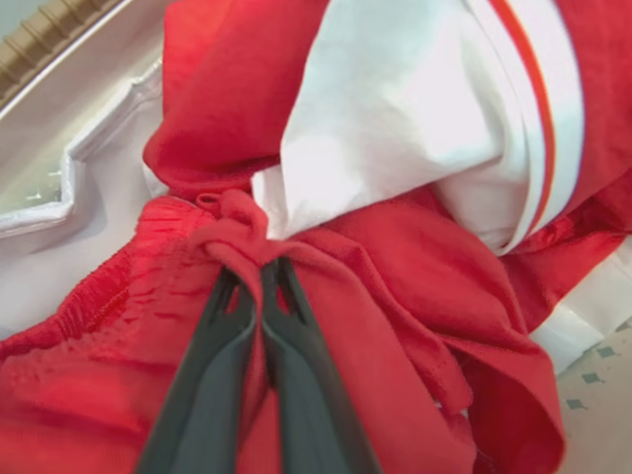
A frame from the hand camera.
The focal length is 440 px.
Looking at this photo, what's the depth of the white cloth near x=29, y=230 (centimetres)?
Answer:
13.9 centimeters.
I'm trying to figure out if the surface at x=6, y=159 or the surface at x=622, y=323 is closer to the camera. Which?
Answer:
The surface at x=6, y=159.
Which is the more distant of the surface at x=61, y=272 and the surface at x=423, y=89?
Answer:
The surface at x=61, y=272.
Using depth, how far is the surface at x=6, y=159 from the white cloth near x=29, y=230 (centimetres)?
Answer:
2.6 centimeters.
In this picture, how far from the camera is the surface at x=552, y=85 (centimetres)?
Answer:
14.0 centimeters.
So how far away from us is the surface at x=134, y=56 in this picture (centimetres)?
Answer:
14.1 centimeters.
